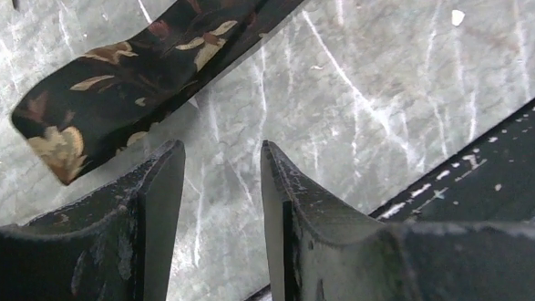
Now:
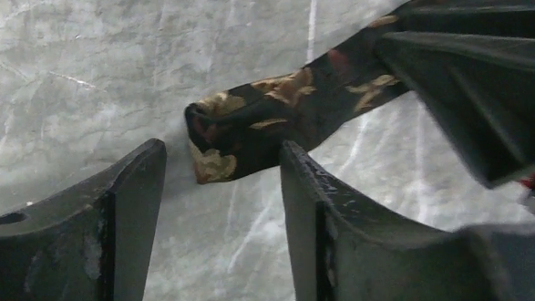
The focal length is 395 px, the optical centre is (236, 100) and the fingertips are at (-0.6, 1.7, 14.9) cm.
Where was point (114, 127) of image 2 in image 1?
[22, 186]
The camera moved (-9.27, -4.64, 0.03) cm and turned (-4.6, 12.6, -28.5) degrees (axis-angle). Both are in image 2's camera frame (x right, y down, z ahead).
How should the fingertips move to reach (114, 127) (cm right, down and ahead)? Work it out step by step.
Match in image 1: (22, 186)
Lens distortion: small
Without the rotation = (22, 186) rotated by (4.6, -12.6, 28.5) degrees = (-114, 12)
Disparity in x = -114 - 114 = -228 px
Pixels from centre = -114 - 236 = -350 px
Depth = (focal length · move right - pixels from centre · move ahead) / disparity = (395 · (-9.27) - (-350) · 0.03) / (-228) = (-3661.65 - (-10.5)) / (-228) = -3651.15 / (-228) = 16.0 cm
Right of the camera = (x - centre x) · depth / focal length = (114 - 236) · 16.0 / 395 = -4.9 cm
Down from the camera = (y - centre y) · depth / focal length = (127 - 100) · 16.0 / 395 = 1.1 cm
Offset = (right, down, depth) - fingertips = (-4.9, 1.1, 16.0) - (-0.6, 1.7, 14.9) = (-4.3, -0.6, 1.1) cm
Between the fingers? maybe
